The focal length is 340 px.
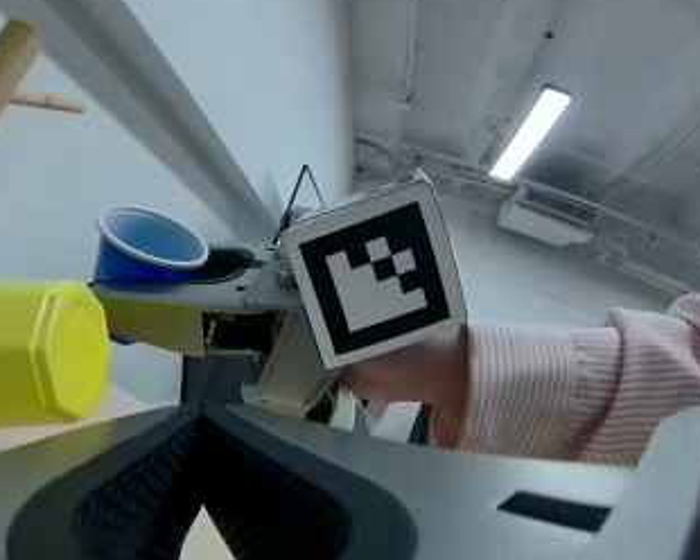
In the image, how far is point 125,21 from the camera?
0.508 metres

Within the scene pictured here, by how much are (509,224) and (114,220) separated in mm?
4632

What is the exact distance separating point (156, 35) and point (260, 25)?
1.996 ft

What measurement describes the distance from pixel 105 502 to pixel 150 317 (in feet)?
0.351

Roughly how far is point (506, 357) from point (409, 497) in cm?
16.0

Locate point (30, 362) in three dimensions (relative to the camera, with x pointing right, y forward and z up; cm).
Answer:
(-8.2, 6.5, -2.7)

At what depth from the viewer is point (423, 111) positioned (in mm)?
3274

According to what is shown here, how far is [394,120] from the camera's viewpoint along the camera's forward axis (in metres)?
3.317

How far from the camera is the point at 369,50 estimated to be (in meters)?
2.462

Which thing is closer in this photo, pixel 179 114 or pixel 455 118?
pixel 179 114

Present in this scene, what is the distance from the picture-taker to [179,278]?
170 millimetres

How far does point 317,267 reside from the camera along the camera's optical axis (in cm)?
13.9

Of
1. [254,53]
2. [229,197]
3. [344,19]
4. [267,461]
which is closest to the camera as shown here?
[267,461]

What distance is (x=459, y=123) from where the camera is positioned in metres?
3.312

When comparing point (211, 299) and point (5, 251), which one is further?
point (5, 251)

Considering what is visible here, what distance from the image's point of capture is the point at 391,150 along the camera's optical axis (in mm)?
3761

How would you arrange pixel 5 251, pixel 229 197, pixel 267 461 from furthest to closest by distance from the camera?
pixel 229 197 > pixel 5 251 > pixel 267 461

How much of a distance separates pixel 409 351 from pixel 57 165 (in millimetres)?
853

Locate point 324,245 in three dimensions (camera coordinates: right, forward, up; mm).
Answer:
(-10, 138, 14)

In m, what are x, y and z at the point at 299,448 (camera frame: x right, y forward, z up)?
(-0.011, 0.087, -0.044)

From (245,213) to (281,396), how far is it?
5.825 feet

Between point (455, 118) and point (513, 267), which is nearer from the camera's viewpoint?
point (455, 118)

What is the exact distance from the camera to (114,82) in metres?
0.647
